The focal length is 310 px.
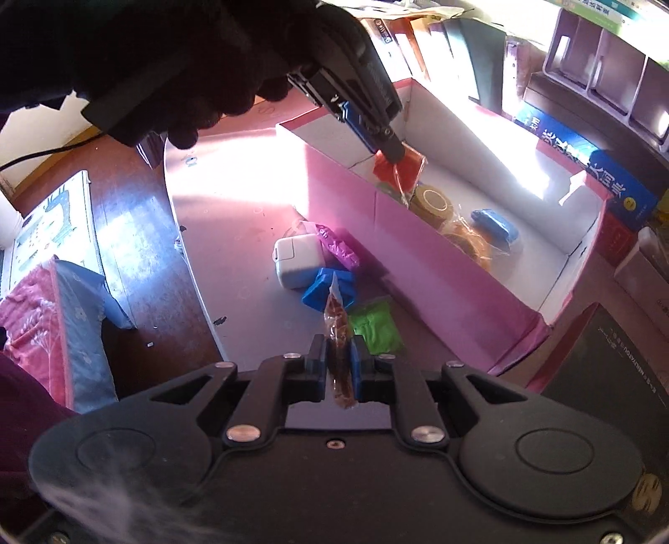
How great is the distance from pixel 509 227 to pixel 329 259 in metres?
0.20

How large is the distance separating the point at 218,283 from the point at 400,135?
1.025 feet

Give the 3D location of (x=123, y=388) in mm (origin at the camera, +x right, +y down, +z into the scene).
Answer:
(-751, 411, 851)

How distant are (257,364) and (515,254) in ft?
0.94

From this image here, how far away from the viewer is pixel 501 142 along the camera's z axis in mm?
295

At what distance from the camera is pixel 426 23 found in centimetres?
31.5

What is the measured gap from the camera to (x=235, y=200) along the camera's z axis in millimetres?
369

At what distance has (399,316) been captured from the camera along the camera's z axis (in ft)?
0.90

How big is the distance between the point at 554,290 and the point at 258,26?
1.107 feet

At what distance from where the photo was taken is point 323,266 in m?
0.28

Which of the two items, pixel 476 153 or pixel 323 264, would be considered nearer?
pixel 323 264

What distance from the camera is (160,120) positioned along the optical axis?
0.14 m

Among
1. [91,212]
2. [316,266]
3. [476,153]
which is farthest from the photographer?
[91,212]

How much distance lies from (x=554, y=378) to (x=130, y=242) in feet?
5.13

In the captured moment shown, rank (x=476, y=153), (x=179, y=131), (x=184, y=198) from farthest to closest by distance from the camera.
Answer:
(x=184, y=198)
(x=476, y=153)
(x=179, y=131)

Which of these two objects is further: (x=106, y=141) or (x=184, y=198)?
(x=106, y=141)

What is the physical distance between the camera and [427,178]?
0.37m

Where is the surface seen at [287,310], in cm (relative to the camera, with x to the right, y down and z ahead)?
(-4.5, 3.5, 28.2)

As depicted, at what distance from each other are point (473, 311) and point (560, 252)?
0.685ft

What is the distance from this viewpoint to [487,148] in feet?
1.03

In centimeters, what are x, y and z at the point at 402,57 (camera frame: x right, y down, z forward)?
(10.1, -32.8, 38.7)

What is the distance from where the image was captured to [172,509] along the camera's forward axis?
3.4 centimetres

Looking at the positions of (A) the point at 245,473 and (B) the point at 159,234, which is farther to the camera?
(B) the point at 159,234
